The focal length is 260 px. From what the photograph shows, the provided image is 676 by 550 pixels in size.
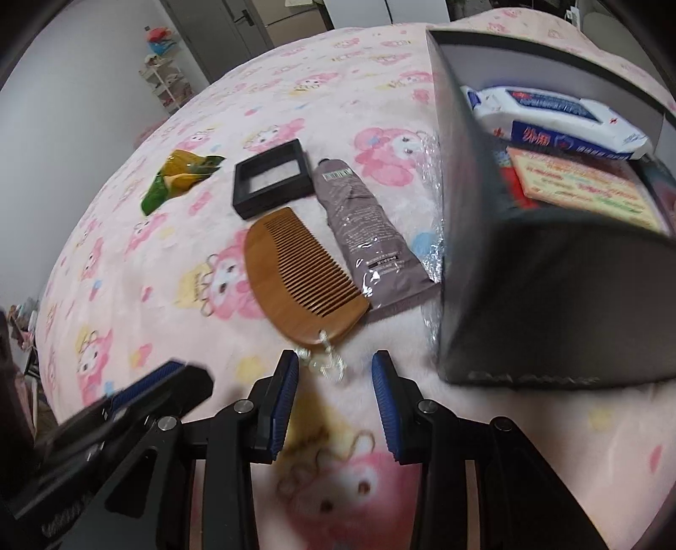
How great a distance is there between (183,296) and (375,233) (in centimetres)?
14.9

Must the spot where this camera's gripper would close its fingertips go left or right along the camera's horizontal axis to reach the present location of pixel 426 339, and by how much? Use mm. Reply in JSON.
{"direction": "right", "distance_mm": 44}

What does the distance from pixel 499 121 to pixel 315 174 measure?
13.9 cm

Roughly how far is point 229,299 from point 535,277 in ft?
0.540

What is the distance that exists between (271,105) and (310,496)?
19.44 inches

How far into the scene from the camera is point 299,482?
9.6 centimetres

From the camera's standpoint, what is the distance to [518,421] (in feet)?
0.279

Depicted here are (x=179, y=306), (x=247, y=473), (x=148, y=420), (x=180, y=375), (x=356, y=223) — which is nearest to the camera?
(x=247, y=473)

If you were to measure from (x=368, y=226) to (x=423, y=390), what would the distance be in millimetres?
94

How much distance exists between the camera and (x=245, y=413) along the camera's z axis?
0.238 ft

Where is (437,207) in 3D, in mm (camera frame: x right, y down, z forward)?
(66, -52, 152)

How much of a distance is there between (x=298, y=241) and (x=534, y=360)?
0.146 m

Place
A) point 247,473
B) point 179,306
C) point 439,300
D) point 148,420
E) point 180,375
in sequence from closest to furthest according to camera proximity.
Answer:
point 247,473
point 148,420
point 180,375
point 439,300
point 179,306

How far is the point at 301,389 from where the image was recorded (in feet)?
0.391

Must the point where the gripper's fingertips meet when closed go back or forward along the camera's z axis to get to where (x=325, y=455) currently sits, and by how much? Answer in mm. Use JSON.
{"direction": "back", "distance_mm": 29}

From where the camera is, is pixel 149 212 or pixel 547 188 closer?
pixel 547 188

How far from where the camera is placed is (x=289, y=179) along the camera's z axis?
0.191 metres

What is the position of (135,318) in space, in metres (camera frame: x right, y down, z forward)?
(-0.180, 0.026, 0.184)

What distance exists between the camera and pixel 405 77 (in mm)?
276

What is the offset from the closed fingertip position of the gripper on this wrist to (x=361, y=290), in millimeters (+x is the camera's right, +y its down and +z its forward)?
(13, -36, 4)

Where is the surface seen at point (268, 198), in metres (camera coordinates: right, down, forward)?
(-0.053, -0.073, 0.196)

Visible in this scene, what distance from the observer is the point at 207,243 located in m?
0.202

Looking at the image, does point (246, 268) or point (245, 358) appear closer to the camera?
point (245, 358)

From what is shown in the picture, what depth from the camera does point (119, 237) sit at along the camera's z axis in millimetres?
278

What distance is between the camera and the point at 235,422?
0.068 meters

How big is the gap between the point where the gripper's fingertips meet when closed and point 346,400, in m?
0.023

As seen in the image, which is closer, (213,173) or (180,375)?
(180,375)
